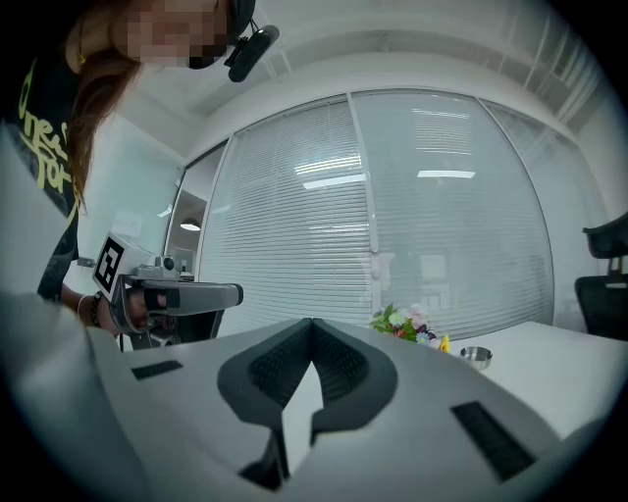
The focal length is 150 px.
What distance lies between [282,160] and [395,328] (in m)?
1.017

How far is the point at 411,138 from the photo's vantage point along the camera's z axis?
0.606 m

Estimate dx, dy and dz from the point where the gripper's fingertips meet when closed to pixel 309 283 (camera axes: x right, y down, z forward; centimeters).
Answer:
(-1.6, 10.3, 52.1)

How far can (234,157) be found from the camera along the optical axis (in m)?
1.052

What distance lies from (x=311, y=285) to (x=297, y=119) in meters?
1.209

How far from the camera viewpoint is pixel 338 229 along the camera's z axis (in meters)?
0.642

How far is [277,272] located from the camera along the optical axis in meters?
0.689

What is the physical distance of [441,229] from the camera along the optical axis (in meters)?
0.498

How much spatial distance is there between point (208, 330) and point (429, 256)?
2.261ft

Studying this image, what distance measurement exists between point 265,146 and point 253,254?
0.821 metres

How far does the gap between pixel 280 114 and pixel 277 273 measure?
129.8 centimetres

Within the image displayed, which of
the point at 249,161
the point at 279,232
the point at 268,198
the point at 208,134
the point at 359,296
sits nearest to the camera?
the point at 359,296

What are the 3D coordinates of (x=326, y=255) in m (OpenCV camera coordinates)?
(0.049, 0.032, 0.633)

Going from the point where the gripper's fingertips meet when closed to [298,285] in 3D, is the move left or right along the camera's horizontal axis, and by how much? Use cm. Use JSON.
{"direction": "left", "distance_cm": 6.5}

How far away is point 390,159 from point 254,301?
98.9 centimetres

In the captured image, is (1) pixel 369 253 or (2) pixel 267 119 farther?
(2) pixel 267 119

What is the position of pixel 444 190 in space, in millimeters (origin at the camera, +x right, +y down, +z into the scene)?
(582, -259, 515)

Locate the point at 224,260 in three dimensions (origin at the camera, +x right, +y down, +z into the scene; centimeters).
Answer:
(-55.5, 7.6, 82.0)

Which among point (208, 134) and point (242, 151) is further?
point (208, 134)

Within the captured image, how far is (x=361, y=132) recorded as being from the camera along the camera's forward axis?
0.696 metres

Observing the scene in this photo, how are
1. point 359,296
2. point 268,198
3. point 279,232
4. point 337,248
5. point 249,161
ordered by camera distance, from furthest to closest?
point 249,161 → point 268,198 → point 279,232 → point 337,248 → point 359,296

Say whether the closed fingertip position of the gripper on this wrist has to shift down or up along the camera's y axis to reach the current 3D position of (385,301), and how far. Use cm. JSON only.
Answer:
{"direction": "down", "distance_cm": 15.3}

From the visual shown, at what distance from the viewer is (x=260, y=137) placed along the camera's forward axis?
3.297 ft

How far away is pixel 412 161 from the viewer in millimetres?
587

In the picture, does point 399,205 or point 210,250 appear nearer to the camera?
point 399,205

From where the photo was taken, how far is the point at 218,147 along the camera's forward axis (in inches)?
48.27

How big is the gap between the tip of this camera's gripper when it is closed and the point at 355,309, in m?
0.508
